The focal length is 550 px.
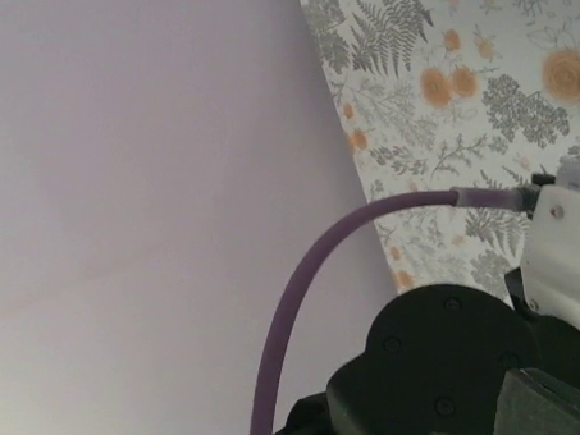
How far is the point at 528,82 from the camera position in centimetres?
45.6

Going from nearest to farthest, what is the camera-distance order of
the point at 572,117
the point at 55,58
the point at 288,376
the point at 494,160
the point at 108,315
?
the point at 572,117, the point at 494,160, the point at 55,58, the point at 108,315, the point at 288,376

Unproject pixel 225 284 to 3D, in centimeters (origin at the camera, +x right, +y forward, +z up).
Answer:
(-8.7, 73.7, -9.0)

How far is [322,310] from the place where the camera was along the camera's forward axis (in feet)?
2.633

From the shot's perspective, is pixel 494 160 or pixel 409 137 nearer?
pixel 494 160

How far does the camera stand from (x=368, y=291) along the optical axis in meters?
0.829

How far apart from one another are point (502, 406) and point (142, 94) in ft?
2.095

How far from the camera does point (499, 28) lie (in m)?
0.458

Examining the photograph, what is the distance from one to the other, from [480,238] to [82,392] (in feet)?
1.654

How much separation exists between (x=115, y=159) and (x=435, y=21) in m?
0.396

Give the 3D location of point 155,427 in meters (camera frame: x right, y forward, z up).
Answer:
(-0.177, 0.714, -0.276)

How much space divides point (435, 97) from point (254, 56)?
269 mm

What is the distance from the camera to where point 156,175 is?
68.6 centimetres

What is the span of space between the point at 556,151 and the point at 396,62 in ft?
0.643

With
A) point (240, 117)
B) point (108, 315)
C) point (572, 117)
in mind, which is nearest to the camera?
point (572, 117)

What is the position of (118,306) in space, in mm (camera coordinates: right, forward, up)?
(-218, 681, -113)

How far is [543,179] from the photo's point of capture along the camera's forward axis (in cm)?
26.8

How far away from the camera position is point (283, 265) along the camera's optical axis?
0.768m

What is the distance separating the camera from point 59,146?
63.6 cm

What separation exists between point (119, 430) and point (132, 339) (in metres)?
0.119

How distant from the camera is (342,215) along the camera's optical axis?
2.614 ft

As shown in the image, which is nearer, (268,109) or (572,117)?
(572,117)
